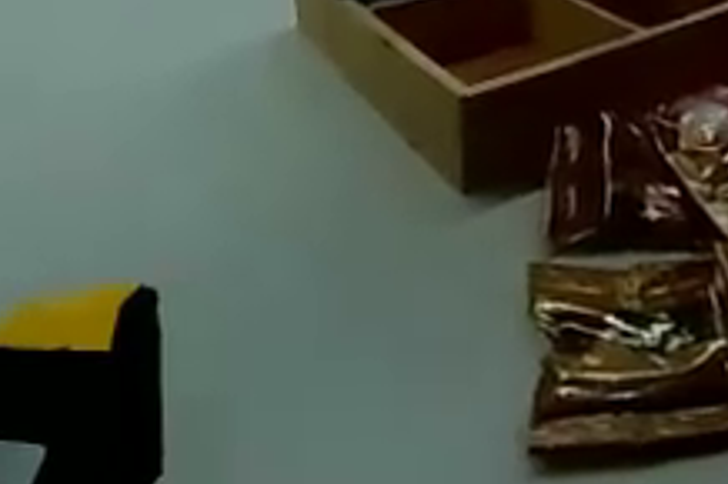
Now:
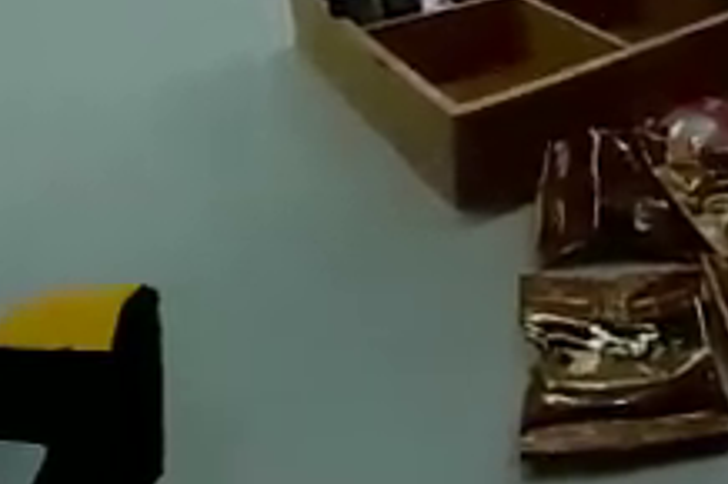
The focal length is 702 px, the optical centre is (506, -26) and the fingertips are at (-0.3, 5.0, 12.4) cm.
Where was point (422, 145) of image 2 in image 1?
[428, 128]
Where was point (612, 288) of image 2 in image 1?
[625, 277]
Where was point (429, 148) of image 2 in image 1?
[435, 131]
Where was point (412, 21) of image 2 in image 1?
[418, 1]
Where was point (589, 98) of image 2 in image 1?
[598, 82]
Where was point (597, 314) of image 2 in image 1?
[610, 303]
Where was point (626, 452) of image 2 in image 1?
[638, 447]
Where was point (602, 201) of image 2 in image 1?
[614, 188]
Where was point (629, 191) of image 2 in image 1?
[640, 178]
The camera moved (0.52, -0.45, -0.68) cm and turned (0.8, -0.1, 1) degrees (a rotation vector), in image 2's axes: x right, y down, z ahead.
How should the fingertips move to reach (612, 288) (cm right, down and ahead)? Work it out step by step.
Same point in image 1: (625, 277)
Lens distortion: large, but it has little effect on this depth
Corrected for the turn = (625, 277) rotated by (-0.8, 0.1, -1) degrees = (632, 287)
Shift in x = 632 - 612 = 20 px
Pixels from centre = 632 - 506 = 126 px
Depth = (focal length · move right - pixels from centre · move ahead) / shift = (702 · 0.52 - 126 · (-0.68)) / 20 = (365.04 - (-85.68)) / 20 = 450.72 / 20 = 22.5 cm
Right of the camera ≈ 3.7 cm
Down from the camera ≈ 11.0 cm
From the fingertips = (right, down, depth) - fingertips = (3.7, 11.0, 22.5) - (-0.3, 5.0, 12.4) = (4.0, 6.0, 10.1) cm
Between the fingers? no
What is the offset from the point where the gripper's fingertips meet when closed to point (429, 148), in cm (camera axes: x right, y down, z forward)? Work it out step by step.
Same point in image 1: (435, 131)
Lens distortion: too large to triangulate
Depth by eye ≈ 29.3 cm
Right of the camera ≈ -3.3 cm
Down from the camera ≈ 7.5 cm
From the fingertips = (right, down, depth) - fingertips = (-3.3, 7.5, 29.3) - (-0.3, 5.0, 12.4) = (-3.0, 2.5, 16.9) cm
Between the fingers? no
